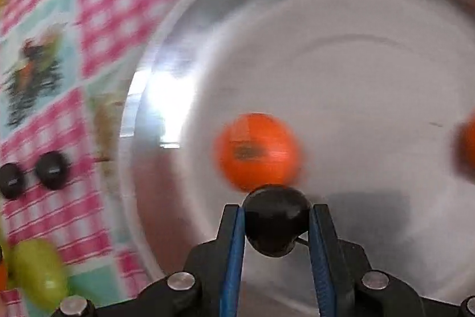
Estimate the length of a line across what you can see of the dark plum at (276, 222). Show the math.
True size ≈ 2.6 cm
Edges: (276, 185), (276, 257)
Apparent size = 257 - 185 = 72 px
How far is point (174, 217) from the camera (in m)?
0.168
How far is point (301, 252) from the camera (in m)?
0.161
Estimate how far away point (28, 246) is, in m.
0.180
